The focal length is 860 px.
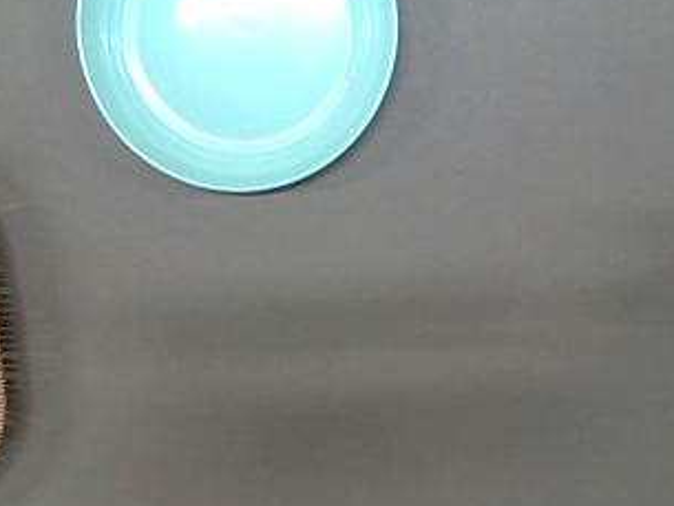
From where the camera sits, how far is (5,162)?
566 millimetres

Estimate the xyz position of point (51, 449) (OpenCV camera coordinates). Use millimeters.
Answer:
(-202, 139, 599)

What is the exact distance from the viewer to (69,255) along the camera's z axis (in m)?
0.57

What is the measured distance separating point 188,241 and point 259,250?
0.05m

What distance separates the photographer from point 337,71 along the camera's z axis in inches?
21.34

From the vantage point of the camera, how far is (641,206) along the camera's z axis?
55.4 cm

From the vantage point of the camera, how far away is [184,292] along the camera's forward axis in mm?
576

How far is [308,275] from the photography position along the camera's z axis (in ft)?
1.87

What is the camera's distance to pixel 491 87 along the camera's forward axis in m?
0.55

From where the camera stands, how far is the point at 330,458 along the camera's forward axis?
0.59m

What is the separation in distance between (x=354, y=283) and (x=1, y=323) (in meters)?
0.25

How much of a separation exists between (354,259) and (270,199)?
68mm

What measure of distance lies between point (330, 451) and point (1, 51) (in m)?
0.35

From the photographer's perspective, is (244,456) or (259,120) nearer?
(259,120)

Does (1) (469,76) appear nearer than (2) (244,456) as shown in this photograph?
Yes

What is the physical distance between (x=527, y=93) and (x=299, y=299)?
0.649 feet

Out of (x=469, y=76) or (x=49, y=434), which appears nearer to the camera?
(x=469, y=76)

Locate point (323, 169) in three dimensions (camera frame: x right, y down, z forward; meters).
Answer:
(-0.009, -0.054, 0.557)

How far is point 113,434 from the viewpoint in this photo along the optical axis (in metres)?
0.59

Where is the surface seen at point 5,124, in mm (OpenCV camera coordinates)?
(-220, -85, 562)

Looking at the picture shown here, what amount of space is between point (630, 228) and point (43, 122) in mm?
390
